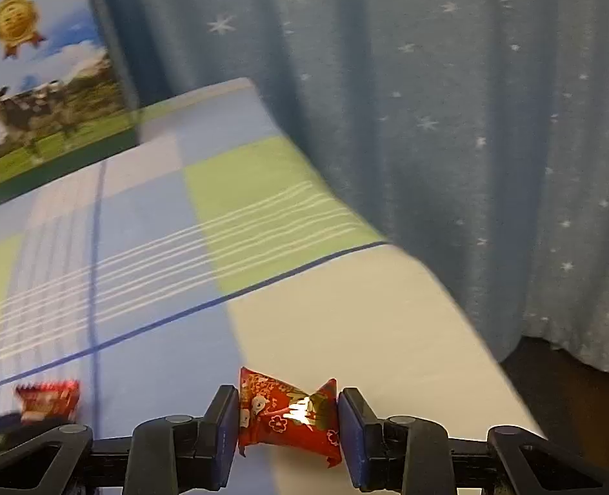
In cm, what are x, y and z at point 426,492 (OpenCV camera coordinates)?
(1.9, 3.8, 6.7)

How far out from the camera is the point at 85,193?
1.278 ft

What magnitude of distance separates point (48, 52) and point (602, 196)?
34.12 inches

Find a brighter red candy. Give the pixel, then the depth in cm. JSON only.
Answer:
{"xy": [287, 415], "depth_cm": 13.3}

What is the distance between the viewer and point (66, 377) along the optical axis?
22.3cm

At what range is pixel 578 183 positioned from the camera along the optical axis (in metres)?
0.772

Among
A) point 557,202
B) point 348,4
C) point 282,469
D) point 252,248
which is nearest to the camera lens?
point 282,469

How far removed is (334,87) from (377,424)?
573 mm

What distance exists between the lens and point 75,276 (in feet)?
0.958

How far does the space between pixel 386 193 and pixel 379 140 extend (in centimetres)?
9.0

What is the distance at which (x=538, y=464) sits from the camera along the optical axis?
0.075m

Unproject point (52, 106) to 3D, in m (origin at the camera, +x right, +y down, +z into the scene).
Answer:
(-0.237, -0.139, 0.402)

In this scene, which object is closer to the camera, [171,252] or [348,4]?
[171,252]

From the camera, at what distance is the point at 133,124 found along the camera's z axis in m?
0.445

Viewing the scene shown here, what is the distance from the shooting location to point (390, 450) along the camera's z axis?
94 millimetres

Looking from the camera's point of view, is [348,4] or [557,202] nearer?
[348,4]

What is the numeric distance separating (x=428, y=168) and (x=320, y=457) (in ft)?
1.911

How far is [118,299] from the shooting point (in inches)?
10.47
